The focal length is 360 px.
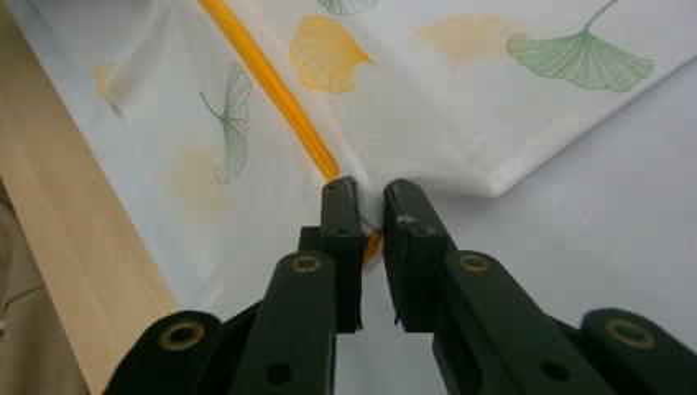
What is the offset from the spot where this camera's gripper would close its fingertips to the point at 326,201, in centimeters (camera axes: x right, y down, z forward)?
(-1.4, -0.5, -2.0)

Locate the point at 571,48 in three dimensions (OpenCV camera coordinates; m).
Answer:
(0.100, -0.067, 0.159)

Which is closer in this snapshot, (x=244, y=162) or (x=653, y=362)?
(x=653, y=362)

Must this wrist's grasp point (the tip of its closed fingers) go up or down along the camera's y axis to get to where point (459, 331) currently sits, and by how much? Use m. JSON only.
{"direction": "down", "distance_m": 0.018}

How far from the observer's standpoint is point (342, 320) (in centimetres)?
7.9

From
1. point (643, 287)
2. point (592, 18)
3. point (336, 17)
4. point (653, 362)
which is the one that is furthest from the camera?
point (336, 17)

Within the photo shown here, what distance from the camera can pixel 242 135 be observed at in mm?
178

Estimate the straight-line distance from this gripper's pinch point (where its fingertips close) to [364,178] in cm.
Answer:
1.3

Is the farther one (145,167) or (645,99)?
(145,167)

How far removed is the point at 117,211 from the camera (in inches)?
8.50

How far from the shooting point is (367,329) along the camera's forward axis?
14.3 centimetres

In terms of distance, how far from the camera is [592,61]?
0.15 m

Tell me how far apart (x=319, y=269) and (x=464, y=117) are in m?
0.12

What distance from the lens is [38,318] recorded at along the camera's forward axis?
0.691 feet

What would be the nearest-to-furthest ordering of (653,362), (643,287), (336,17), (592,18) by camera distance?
(653,362), (643,287), (592,18), (336,17)

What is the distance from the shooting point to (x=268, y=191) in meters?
0.17

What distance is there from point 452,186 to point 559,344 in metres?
0.09

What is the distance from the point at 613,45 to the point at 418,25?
0.09m

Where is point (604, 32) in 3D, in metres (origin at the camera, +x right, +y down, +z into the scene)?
(0.114, -0.073, 0.158)

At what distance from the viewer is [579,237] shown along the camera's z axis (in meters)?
0.14

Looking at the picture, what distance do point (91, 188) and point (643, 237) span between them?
0.946ft

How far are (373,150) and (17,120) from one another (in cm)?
29.3

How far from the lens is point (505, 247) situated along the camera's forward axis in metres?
0.14

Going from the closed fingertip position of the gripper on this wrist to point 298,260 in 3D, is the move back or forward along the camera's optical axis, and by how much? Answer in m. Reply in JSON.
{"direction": "back", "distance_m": 0.039}

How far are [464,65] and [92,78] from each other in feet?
0.77

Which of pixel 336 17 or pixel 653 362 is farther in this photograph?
pixel 336 17

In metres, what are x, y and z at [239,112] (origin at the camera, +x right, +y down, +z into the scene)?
(-0.054, -0.042, 0.177)
